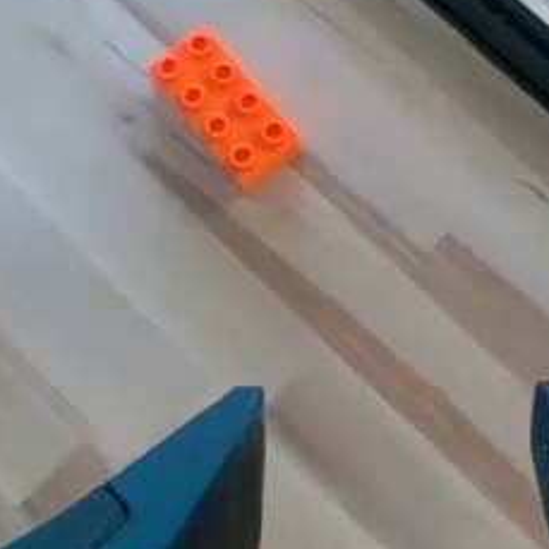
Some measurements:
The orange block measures 3.4 cm across.
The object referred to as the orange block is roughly 6.7 cm long.
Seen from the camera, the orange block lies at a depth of 31.7 cm.
